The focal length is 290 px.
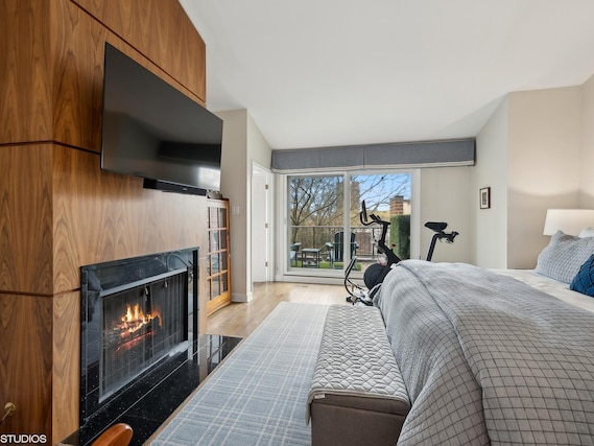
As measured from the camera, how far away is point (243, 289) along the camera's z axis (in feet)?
12.1

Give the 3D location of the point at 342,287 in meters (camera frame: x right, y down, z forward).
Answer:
(0.71, 1.00, 4.47)

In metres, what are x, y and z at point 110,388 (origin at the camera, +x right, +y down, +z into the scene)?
(-1.06, 0.94, 1.63)

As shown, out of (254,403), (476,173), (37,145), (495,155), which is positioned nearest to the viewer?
(37,145)

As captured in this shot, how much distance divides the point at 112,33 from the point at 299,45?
162cm

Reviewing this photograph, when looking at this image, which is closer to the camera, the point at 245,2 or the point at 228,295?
the point at 245,2

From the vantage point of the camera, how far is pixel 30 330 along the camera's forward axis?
132 cm

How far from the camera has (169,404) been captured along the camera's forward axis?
1.61m

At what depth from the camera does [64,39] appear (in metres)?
1.35

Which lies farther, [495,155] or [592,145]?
[495,155]

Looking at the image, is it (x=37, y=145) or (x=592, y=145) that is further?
(x=592, y=145)

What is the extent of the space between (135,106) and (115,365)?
4.86ft

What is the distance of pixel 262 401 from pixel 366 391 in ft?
2.76

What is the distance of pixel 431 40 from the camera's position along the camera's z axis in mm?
2572

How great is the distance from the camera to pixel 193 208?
93.5 inches

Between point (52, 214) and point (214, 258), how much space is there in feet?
7.18

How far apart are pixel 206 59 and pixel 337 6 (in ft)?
4.30

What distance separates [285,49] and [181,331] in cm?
270

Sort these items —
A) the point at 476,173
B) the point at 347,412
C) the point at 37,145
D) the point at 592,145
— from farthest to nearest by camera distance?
1. the point at 476,173
2. the point at 592,145
3. the point at 37,145
4. the point at 347,412

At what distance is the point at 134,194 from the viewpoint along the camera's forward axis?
1.76 m

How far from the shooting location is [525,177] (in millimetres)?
3130

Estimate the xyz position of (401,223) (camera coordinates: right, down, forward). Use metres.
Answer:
(1.66, 0.00, 4.58)

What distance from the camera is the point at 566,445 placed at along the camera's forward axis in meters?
0.70
